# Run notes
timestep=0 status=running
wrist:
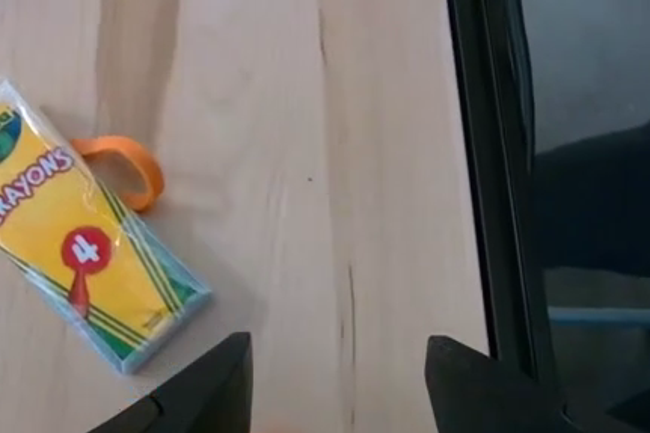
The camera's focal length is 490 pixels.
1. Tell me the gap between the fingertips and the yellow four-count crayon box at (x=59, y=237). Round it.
9 centimeters
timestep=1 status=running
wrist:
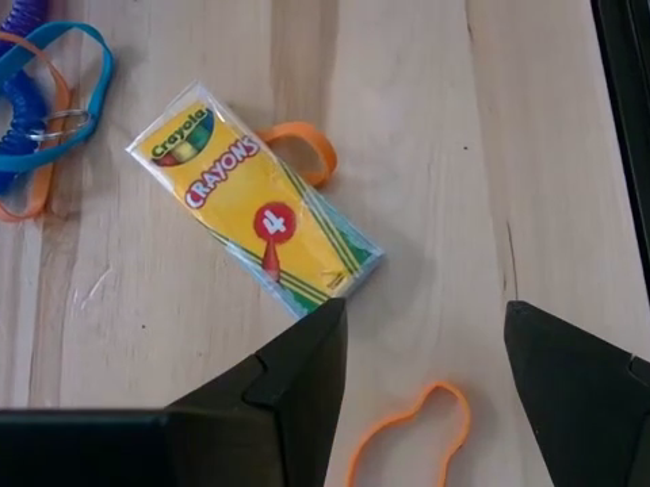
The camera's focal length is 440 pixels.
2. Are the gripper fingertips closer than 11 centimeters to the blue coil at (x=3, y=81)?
nope
